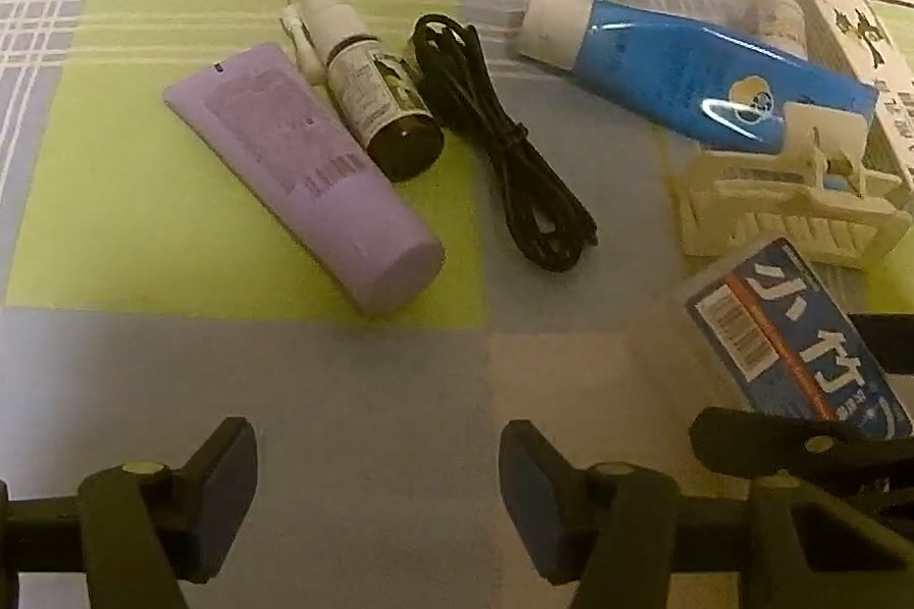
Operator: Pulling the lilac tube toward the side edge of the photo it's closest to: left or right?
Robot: left
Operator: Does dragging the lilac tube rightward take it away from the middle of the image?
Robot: no
